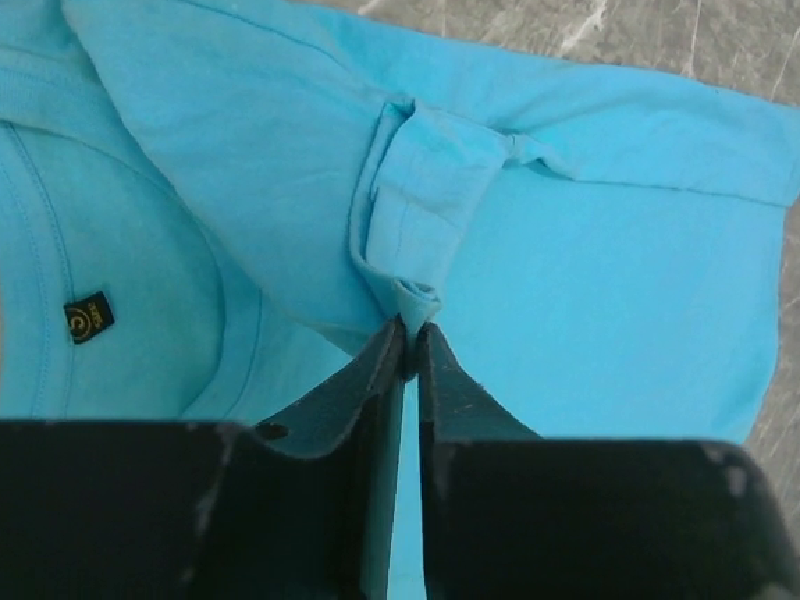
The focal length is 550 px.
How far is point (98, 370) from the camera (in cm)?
21.7
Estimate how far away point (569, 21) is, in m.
0.340
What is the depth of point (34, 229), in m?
0.198
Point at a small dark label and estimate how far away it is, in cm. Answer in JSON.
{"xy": [88, 315], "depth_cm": 20.8}
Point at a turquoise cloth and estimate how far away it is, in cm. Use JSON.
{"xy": [273, 174], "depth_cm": 21.8}
